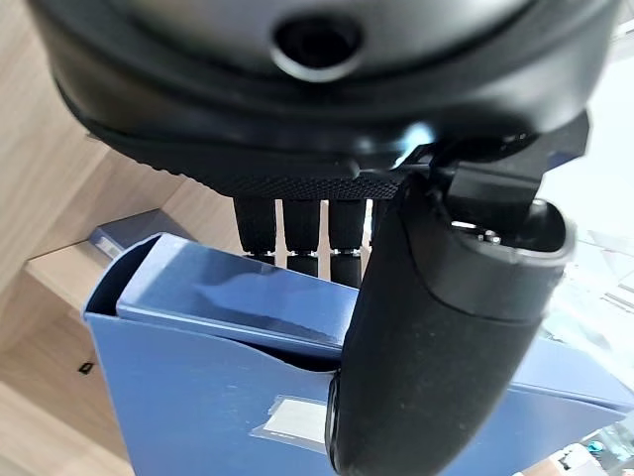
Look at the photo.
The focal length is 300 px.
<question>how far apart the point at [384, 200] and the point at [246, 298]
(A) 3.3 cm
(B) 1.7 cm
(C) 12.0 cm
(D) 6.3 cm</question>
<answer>D</answer>
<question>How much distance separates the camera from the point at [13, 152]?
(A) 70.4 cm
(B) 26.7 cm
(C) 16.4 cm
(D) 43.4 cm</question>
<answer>B</answer>
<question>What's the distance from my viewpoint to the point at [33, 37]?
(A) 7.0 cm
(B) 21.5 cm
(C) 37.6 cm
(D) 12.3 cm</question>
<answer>B</answer>
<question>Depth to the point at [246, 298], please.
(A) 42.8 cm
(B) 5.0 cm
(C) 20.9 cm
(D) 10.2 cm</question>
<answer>D</answer>
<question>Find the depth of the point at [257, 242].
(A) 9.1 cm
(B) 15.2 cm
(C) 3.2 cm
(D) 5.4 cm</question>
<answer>B</answer>
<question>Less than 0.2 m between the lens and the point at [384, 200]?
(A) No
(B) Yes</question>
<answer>B</answer>
